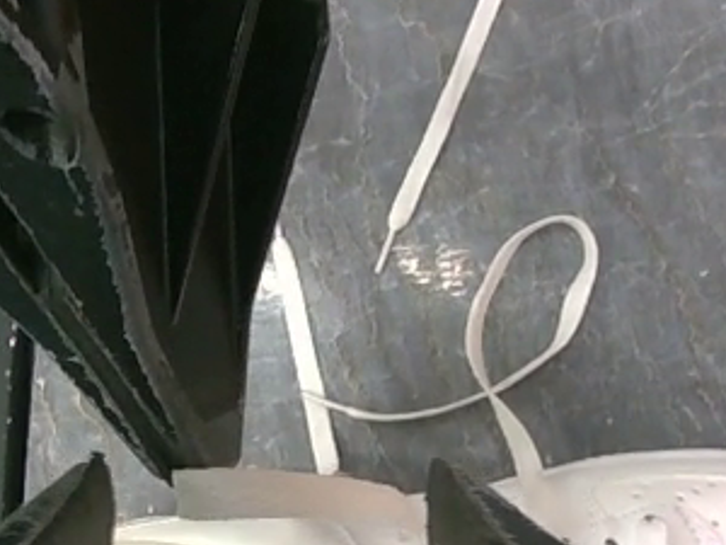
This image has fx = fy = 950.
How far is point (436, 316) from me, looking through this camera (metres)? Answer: 0.355 metres
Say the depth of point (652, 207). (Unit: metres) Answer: 0.359 metres
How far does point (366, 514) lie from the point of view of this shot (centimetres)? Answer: 26.1 centimetres
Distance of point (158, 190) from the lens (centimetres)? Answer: 13.3 centimetres
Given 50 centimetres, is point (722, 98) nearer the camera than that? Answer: Yes
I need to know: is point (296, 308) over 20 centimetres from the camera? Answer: Yes
